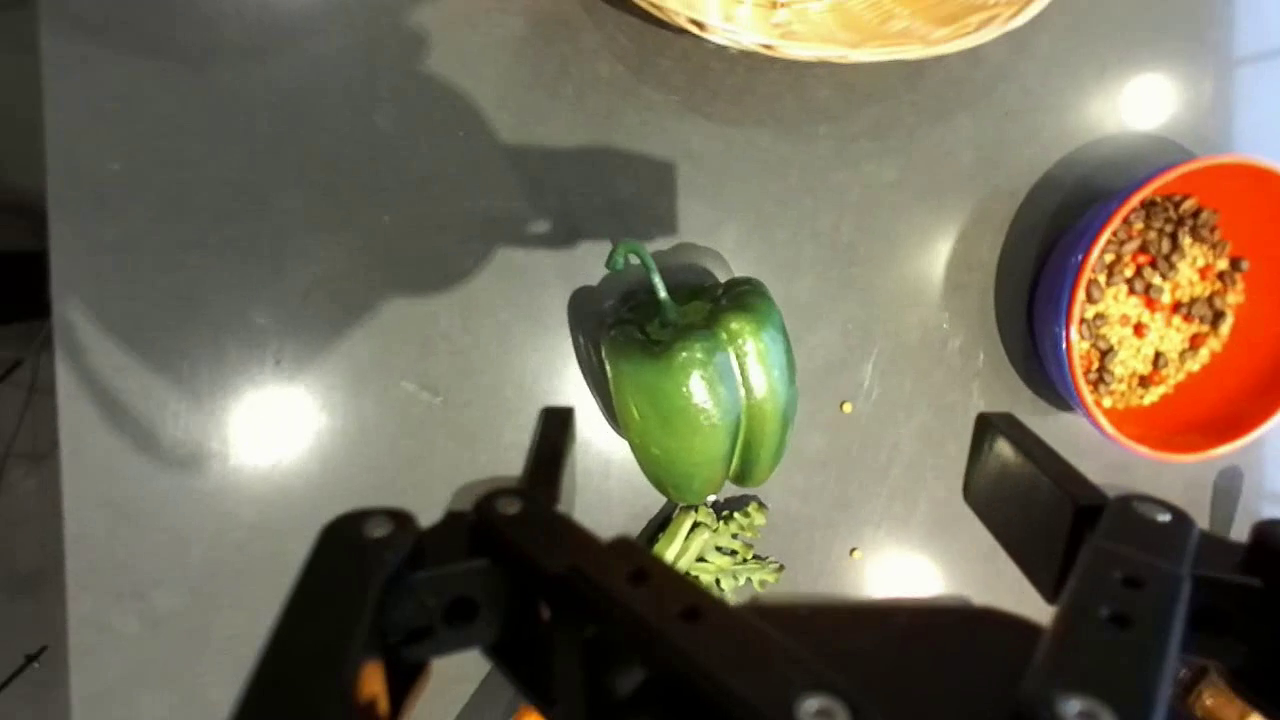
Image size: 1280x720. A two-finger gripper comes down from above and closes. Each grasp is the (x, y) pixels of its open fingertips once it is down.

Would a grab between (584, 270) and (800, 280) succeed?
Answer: No

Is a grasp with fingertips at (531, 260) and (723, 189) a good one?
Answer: No

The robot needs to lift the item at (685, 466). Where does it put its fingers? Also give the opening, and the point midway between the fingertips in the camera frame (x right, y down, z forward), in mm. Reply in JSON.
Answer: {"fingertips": [[586, 388], [798, 349]], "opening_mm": 90, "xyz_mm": [21, 2, 299]}

